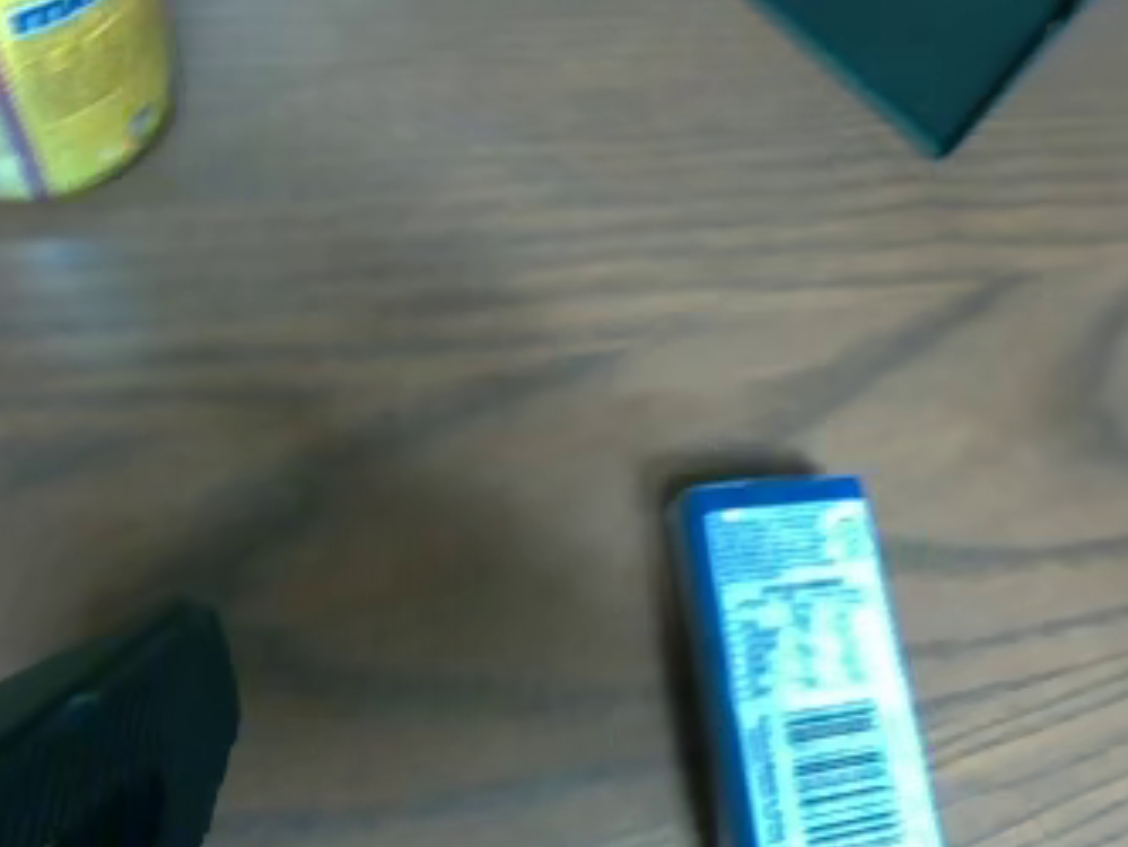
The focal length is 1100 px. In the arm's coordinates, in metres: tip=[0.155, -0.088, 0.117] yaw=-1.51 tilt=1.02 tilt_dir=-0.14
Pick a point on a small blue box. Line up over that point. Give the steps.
Small blue box: pixel (828, 797)
Spot straight below the gripper: (499, 792)
Offset right in the picture ≈ 0.055 m
Offset up in the picture ≈ 0.000 m
Picture right, in the arm's axes = (cos(yaw), sin(yaw)) = (cos(-1.51), sin(-1.51)) = (0.061, -0.998)
Picture up, in the arm's axes = (-sin(yaw), cos(yaw)) = (0.998, 0.061)
Move = offset right × picture right + offset up × picture up = 0.055 × (0.061, -0.998) + 0.000 × (0.998, 0.061) = (0.003, -0.055) m
Target = tip + move = (0.155, -0.088) + (0.003, -0.055) = (0.158, -0.143) m
Length of the move = √(0.003² + (-0.055)²) = 0.055 m
Lined up before the move (within 0.02 m)? 0.055 ≥ 0.02, so no
